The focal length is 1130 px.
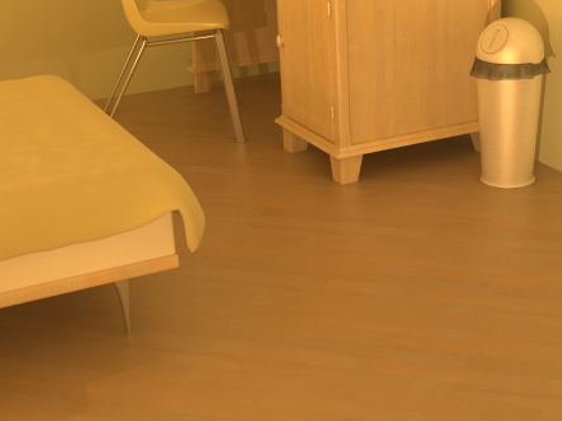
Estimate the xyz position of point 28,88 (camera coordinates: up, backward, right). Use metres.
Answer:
(0.36, -3.39, -0.74)

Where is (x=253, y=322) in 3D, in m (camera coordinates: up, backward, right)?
(-0.28, -2.83, -0.07)

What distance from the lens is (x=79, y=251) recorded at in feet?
8.64

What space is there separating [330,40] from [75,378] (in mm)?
1467

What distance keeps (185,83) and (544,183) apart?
1904mm

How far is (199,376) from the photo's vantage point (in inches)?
102

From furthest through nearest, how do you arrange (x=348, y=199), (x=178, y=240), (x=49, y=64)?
(x=49, y=64), (x=348, y=199), (x=178, y=240)

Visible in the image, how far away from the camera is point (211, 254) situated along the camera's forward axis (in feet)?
10.6

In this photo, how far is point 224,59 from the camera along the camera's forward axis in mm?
4080

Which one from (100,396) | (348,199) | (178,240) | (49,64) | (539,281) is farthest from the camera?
(49,64)

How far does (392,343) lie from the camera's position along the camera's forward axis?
269cm

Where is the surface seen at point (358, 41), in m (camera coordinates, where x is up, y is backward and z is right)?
(0.54, -3.60, 0.25)

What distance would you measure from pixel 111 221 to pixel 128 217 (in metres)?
0.04

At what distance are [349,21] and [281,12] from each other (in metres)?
0.38

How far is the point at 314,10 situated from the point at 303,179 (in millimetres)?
560

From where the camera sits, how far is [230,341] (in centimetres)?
275

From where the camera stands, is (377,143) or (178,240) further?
(377,143)

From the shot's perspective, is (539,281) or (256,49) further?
(256,49)

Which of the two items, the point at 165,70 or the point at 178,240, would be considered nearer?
the point at 178,240

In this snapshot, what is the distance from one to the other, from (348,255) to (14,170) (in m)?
0.97

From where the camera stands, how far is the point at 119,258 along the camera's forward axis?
8.79ft

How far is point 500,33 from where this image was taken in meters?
3.48

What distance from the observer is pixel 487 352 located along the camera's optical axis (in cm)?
262
